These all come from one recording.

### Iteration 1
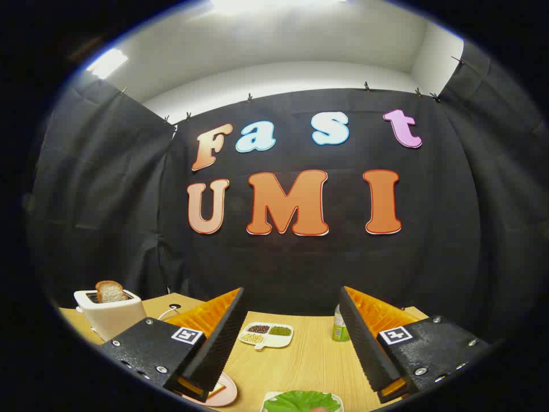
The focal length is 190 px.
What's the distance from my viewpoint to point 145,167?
Estimated at 113.5 centimetres.
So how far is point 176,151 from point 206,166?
I get 44.2 centimetres.
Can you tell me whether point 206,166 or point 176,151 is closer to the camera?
Point 206,166, by the look of it.

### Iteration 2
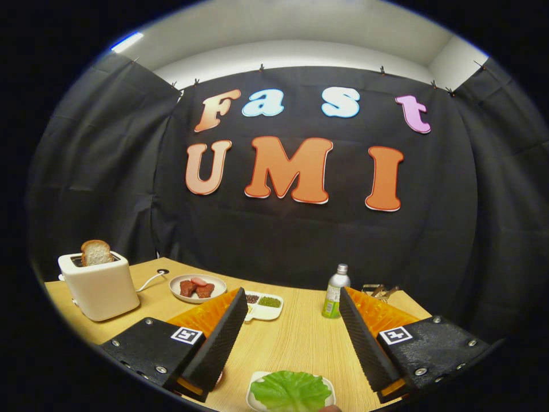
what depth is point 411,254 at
It's roughly 64.4 centimetres from the lens.
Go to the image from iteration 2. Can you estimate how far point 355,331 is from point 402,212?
I get 78.2 centimetres.
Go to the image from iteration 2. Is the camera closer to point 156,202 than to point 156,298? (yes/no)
No.
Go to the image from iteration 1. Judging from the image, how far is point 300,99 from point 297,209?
The distance is about 84.8 centimetres.
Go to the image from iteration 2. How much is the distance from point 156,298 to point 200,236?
approx 54.9 centimetres
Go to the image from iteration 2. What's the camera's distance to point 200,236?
Its depth is about 96.3 centimetres.
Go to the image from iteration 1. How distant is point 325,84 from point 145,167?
About 149.4 centimetres apart.
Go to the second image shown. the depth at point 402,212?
Somewhere near 67.5 centimetres.
